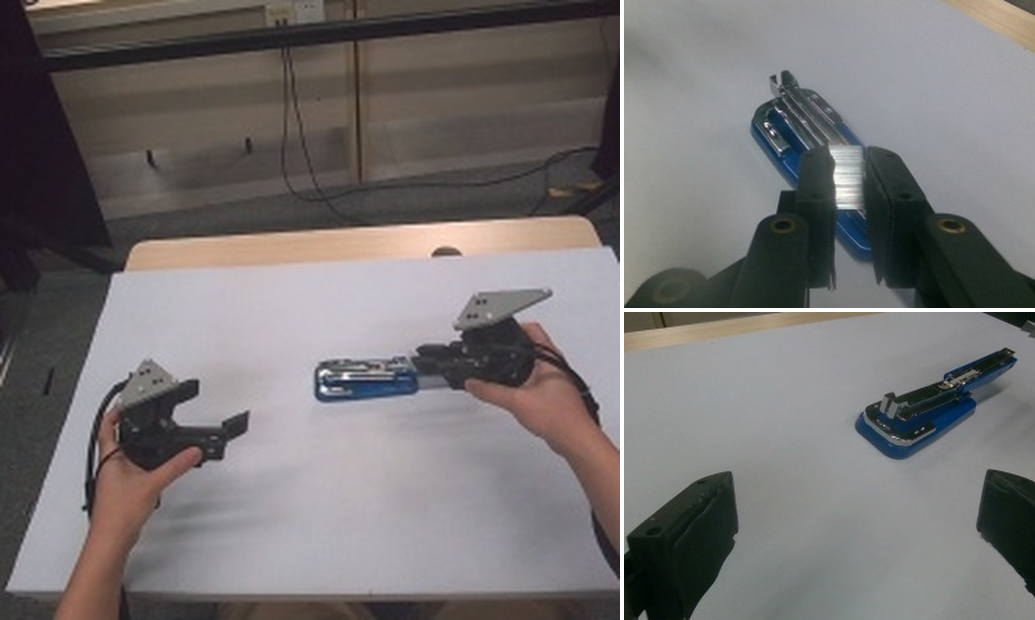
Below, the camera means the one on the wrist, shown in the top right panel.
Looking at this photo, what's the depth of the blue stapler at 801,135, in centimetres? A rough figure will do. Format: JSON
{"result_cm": 21}
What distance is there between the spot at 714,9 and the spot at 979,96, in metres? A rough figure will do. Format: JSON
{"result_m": 0.28}
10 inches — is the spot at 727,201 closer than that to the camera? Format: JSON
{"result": true}
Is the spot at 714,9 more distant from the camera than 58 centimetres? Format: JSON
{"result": false}
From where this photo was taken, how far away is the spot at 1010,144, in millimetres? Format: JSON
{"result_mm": 237}
